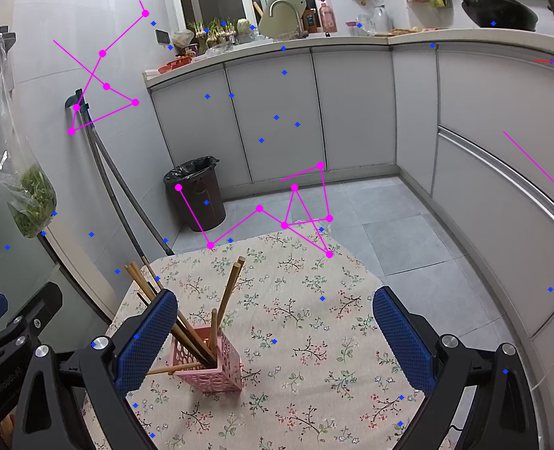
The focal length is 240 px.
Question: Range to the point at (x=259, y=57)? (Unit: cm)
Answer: Looks like 91 cm.

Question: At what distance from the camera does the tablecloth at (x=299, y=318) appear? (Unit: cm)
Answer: It's about 40 cm away.

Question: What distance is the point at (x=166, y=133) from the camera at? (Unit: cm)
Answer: Somewhere near 111 cm.

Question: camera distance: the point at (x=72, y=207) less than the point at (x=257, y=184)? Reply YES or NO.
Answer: YES

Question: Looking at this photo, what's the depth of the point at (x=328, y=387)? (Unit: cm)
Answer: Close to 29 cm.

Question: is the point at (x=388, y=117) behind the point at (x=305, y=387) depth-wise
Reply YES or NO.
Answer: YES

